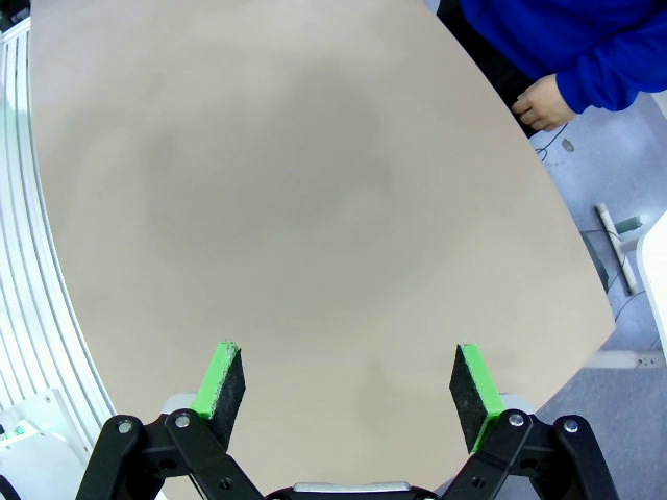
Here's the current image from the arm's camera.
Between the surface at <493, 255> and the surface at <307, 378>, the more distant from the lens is the surface at <493, 255>.
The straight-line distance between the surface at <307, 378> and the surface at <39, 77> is 53.9 cm.
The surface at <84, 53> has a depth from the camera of 39.2 cm.
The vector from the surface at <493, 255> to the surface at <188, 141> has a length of 37.3 cm.
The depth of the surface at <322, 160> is 40.9 cm.
